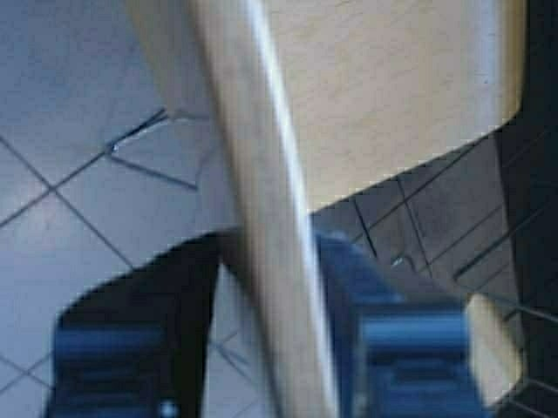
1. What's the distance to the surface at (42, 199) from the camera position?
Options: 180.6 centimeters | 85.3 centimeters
85.3 centimeters
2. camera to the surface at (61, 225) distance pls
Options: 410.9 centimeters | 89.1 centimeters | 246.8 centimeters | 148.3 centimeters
89.1 centimeters
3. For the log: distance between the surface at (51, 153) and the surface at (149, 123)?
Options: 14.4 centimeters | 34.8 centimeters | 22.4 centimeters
14.4 centimeters
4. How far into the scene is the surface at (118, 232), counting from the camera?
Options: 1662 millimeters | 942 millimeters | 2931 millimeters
942 millimeters
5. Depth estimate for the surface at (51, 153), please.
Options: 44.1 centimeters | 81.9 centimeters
81.9 centimeters
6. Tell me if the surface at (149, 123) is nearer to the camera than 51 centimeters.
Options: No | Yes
No
